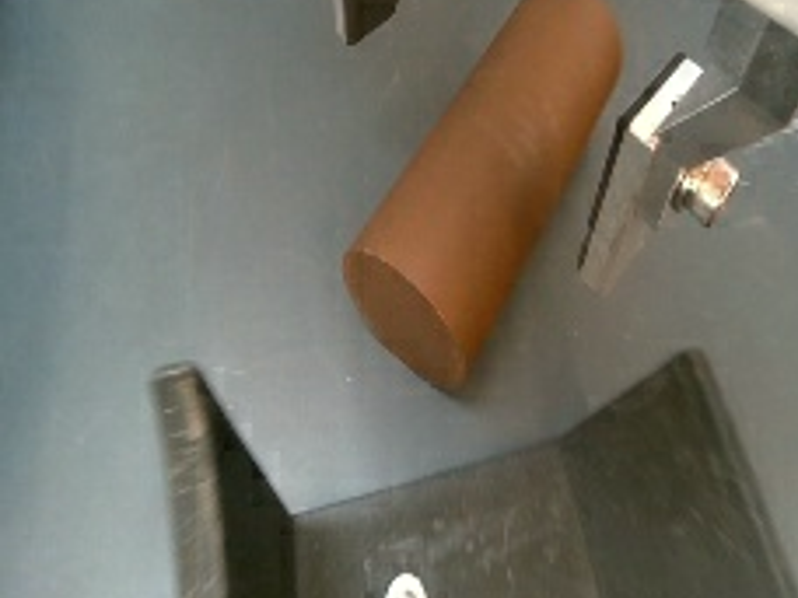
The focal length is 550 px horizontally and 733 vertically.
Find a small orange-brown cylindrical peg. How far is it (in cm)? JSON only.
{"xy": [435, 271], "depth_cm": 13.1}
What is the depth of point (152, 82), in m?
0.211
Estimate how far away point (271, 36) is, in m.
0.223
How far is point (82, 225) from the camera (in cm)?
18.2
